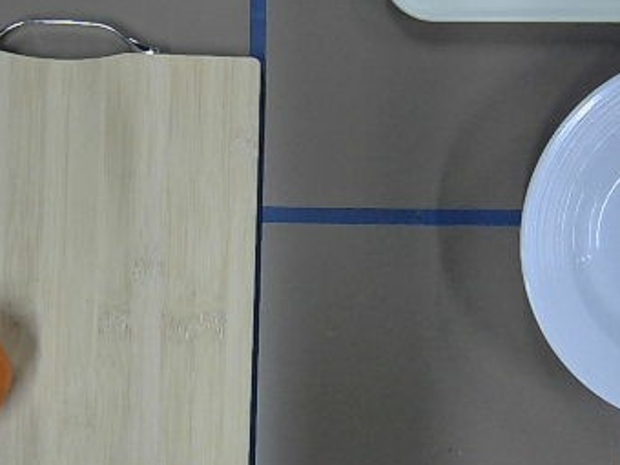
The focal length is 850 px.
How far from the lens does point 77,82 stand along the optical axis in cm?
50.2

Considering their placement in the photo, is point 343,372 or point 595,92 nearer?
point 595,92

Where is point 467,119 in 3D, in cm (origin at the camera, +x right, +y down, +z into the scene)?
(9.7, -7.0, 52.7)

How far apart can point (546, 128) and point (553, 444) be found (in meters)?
0.20

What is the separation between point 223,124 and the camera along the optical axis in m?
0.51

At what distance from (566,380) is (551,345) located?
0.166 ft

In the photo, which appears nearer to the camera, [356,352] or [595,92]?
[595,92]

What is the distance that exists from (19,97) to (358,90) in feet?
0.68

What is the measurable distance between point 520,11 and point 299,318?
0.759ft

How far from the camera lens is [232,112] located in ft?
1.67

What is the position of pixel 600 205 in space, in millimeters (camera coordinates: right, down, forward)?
(175, -17, 522)

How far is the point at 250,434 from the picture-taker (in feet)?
1.73

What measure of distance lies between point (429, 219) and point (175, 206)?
6.17 inches

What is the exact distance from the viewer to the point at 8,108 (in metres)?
0.50

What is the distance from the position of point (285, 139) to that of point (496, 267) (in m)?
0.15

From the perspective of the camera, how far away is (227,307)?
516 mm

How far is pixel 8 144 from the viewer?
1.642ft

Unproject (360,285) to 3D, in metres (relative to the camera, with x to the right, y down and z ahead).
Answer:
(0.031, 0.033, 0.529)

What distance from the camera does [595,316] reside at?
51.7 centimetres

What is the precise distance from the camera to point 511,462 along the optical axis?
0.54 meters
